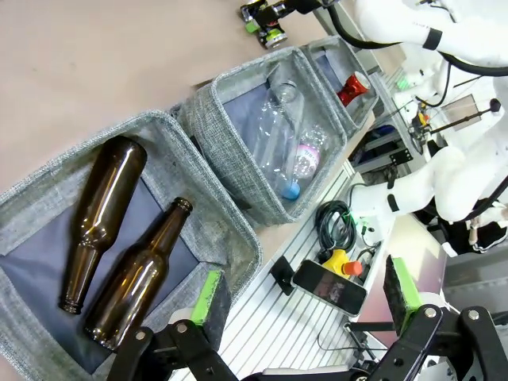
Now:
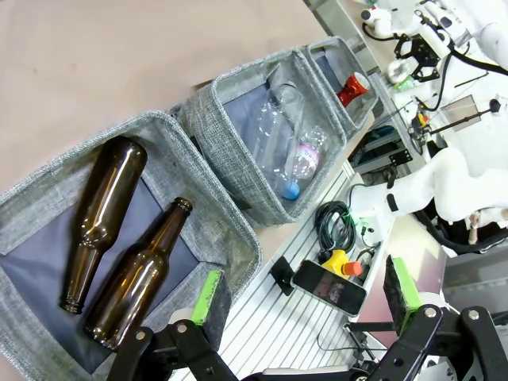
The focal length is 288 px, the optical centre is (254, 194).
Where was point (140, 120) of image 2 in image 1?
[139, 119]
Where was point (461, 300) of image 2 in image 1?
[461, 300]
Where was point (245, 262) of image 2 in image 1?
[245, 262]
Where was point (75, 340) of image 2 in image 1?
[74, 340]
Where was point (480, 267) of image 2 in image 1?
[480, 267]
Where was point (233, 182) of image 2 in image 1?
[233, 182]
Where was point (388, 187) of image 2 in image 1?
[388, 187]
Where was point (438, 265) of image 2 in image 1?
[438, 265]
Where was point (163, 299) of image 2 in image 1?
[163, 299]
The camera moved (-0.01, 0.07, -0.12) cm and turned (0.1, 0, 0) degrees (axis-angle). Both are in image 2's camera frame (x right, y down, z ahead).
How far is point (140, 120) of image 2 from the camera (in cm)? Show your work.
Match in image 1: (139, 119)
Lens distortion: too large to triangulate
Depth ≈ 28.5 cm
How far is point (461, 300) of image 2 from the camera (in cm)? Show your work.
Match in image 1: (461, 300)
Lens distortion: too large to triangulate
Depth ≈ 251.8 cm
